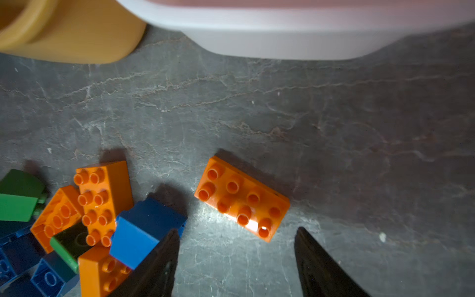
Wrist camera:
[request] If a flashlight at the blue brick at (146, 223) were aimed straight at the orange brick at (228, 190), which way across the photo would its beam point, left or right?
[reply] right
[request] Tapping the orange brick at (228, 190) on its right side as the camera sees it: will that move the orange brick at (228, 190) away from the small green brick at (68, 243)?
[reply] no
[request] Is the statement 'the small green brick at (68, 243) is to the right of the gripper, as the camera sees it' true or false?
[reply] false
